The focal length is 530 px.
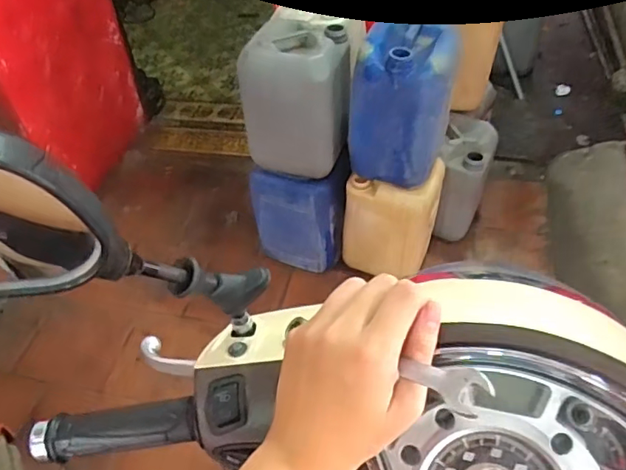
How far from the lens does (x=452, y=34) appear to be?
1418 millimetres

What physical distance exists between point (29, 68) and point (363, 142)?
1196 mm

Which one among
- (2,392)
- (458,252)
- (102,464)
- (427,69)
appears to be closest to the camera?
(427,69)

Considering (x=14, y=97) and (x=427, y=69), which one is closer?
(x=427, y=69)

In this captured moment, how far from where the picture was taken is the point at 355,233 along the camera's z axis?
1714mm

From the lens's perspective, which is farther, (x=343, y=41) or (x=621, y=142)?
(x=621, y=142)

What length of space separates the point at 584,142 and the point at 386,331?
2.423 metres

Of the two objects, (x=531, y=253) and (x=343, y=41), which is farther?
(x=531, y=253)

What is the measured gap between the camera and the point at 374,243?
168.6cm

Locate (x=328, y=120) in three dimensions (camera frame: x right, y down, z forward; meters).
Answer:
(0.041, -0.306, 1.432)

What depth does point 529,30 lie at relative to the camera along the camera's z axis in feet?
8.583

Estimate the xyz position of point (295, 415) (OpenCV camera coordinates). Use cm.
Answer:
(-1.0, 10.8, 32.0)

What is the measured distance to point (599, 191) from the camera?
2.110 metres

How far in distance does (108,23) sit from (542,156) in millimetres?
1934

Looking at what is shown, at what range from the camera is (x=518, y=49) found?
2.658m

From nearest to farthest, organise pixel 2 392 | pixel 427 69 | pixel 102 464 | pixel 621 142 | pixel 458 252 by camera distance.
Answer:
pixel 427 69 < pixel 102 464 < pixel 2 392 < pixel 458 252 < pixel 621 142

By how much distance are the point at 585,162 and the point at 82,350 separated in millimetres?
2089

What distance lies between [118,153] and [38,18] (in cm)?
66.9

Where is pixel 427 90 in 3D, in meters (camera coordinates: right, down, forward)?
(0.275, -0.348, 1.286)

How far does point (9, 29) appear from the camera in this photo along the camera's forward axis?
1.709 meters

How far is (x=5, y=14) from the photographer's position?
168.4 centimetres

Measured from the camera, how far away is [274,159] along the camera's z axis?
151.9cm

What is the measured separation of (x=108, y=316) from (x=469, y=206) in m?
1.243
